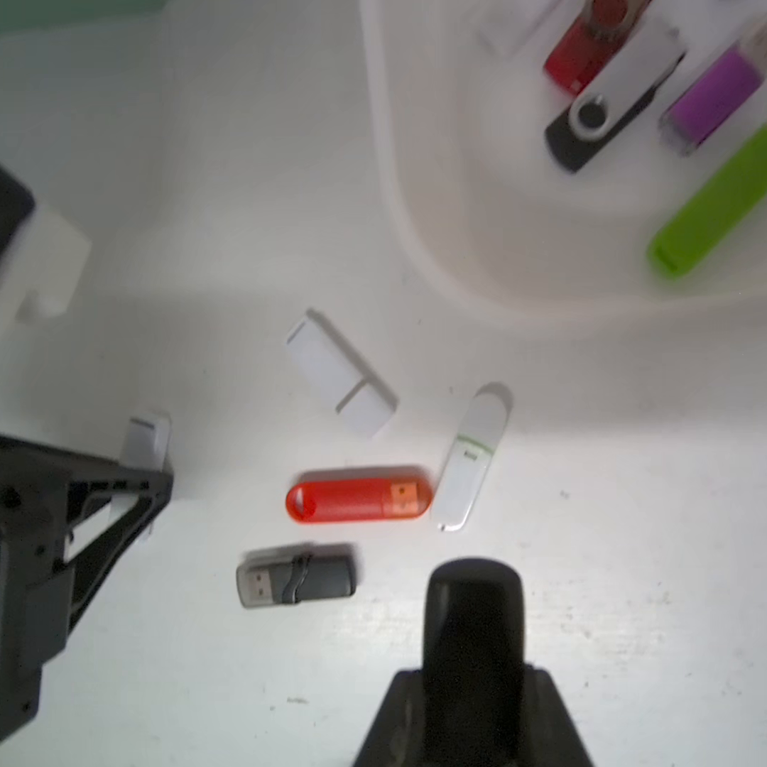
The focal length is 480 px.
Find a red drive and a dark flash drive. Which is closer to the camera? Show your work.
Red drive: at (568, 72), depth ≈ 17.9 cm
Dark flash drive: at (308, 575), depth ≈ 20.7 cm
Comparison: 17.9 < 20.7
Closer: red drive
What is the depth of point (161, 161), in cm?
20.9
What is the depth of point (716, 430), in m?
0.189
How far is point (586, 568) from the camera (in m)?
0.200
